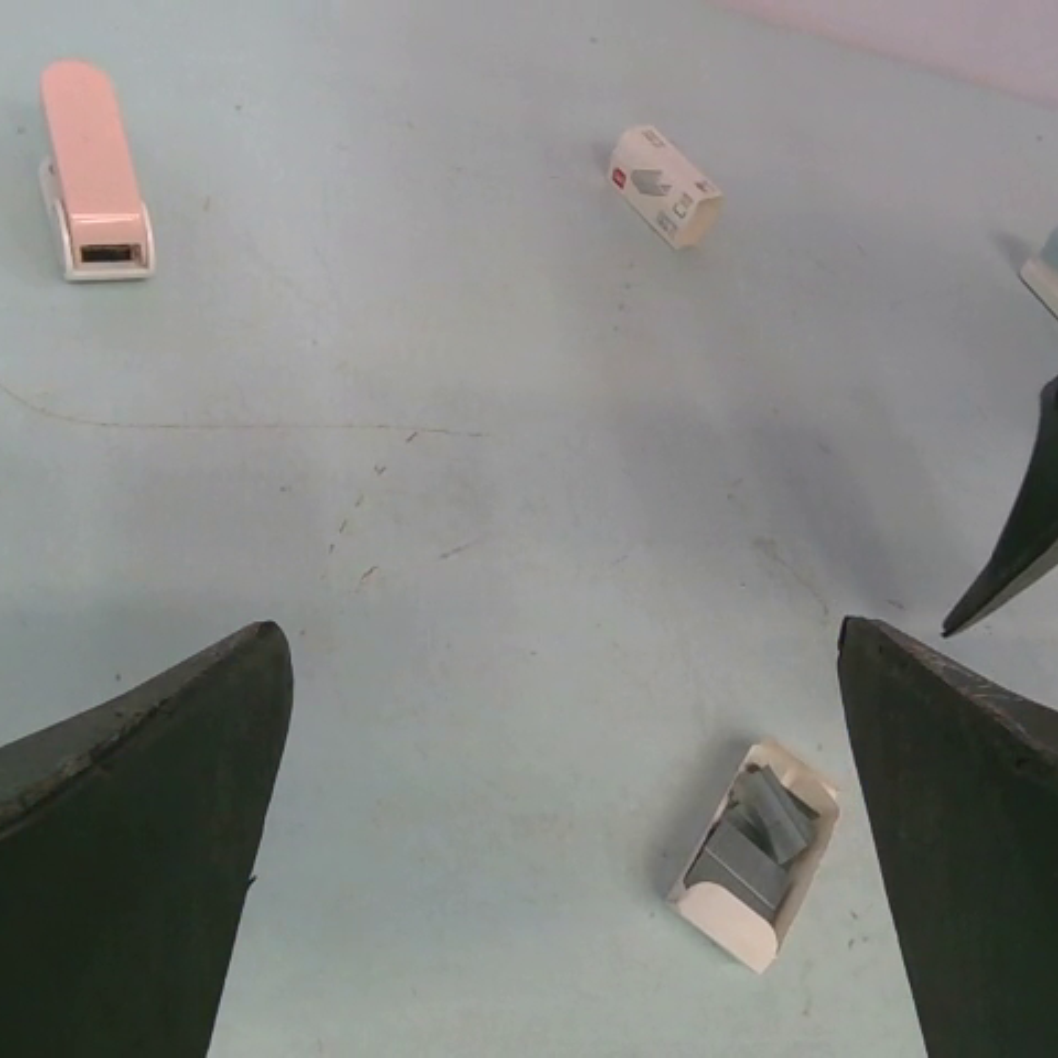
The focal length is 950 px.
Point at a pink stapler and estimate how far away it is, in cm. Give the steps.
Pixel: (91, 188)
Endpoints: (58, 62), (115, 279)
Size in the image = sqrt((115 - 58)^2 + (279 - 62)^2) = 224 px
Real size ≈ 6.9 cm
Depth = focal length * real size / size in the image = 950 * 6.9 / 224 = 29.3 cm
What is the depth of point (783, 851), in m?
0.28
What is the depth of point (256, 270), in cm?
34.7
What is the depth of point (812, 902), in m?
0.28
